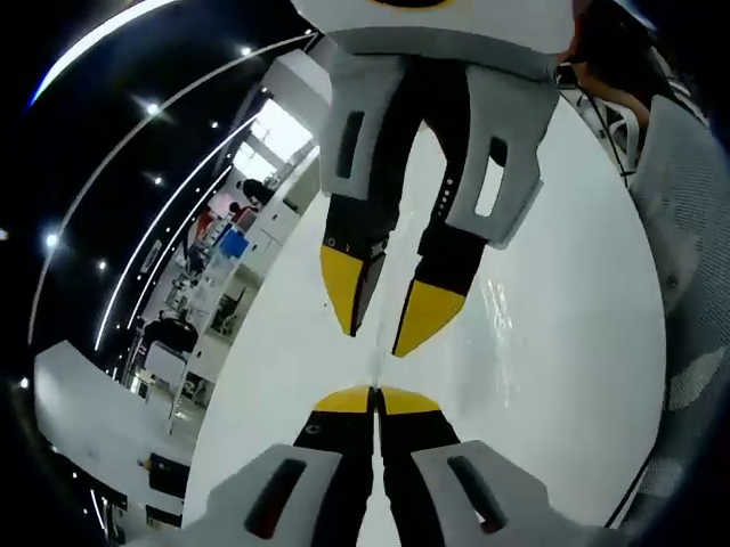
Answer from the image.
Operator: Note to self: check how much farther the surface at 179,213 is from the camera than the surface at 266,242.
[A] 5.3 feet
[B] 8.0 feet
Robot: B
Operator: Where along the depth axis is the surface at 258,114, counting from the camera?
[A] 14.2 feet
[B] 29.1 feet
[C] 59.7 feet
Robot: A
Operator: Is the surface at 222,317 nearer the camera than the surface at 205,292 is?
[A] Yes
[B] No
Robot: B
